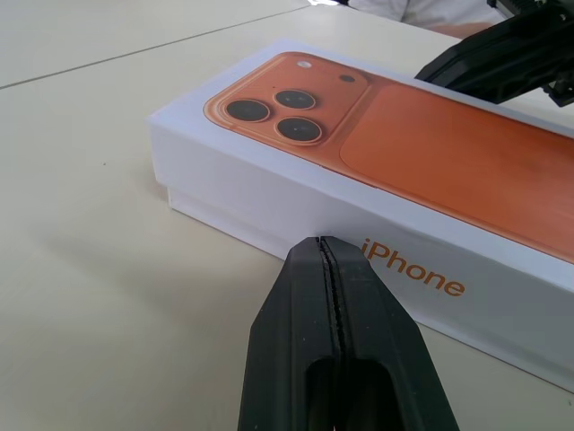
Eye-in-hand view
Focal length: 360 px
The 3D distance between the surface at [265, 224] and the surface at [247, 274] comes to 1.8 cm.
From the viewpoint of this photo, the surface at [345, 244] is 9.4 cm away.
The distance separating the surface at [515, 311] and the surface at [345, 244] is roughly 4.6 cm.
